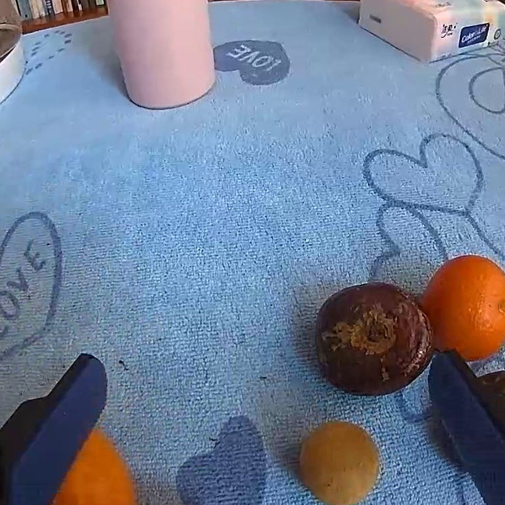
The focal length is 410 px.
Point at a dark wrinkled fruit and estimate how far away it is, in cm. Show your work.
Pixel: (372, 337)
Opposite edges: (373, 282), (373, 396)
Size in pixels = 396 − 282 = 114 px
True size ≈ 3.9 cm
Depth = focal length × true size / size in pixels = 410 × 3.9 / 114 = 14.0 cm
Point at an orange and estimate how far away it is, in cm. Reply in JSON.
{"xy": [91, 494], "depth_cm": 9.1}
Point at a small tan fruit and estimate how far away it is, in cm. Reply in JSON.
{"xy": [339, 464], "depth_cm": 10.4}
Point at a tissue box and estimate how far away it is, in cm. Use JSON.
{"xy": [436, 15], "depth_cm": 27.1}
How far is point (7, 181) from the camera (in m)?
0.21
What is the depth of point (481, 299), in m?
0.13
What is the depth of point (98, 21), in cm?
35.8
